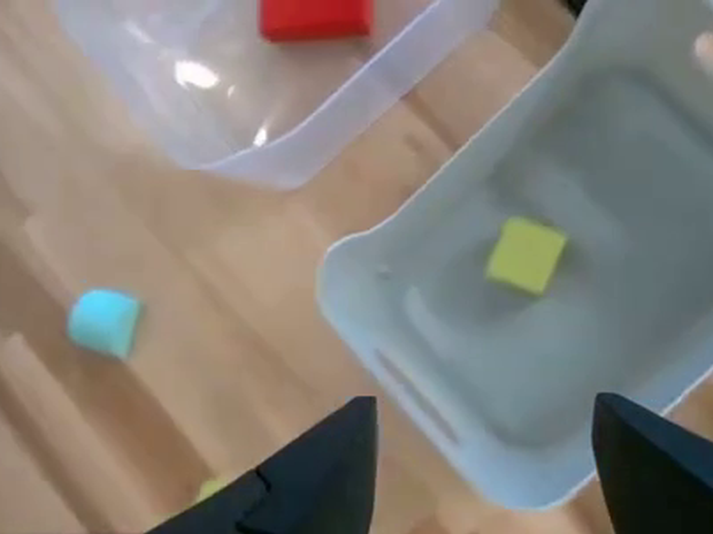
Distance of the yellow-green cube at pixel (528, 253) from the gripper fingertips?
0.179 m
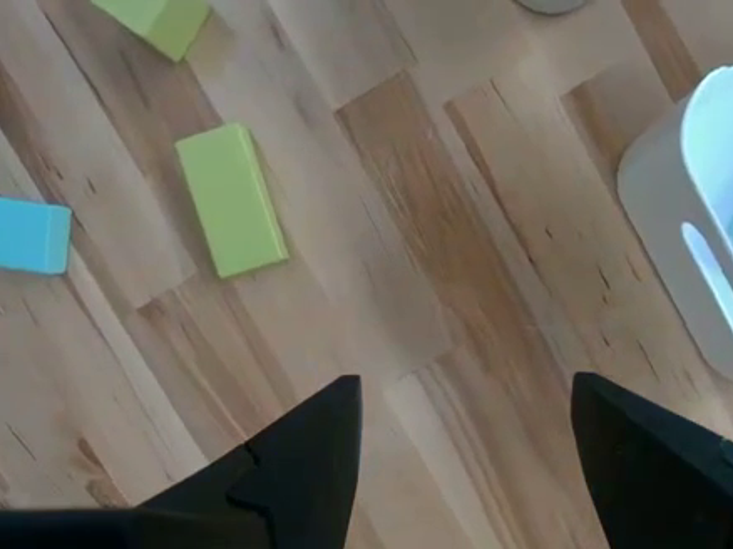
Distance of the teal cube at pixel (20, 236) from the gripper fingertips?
0.224 m
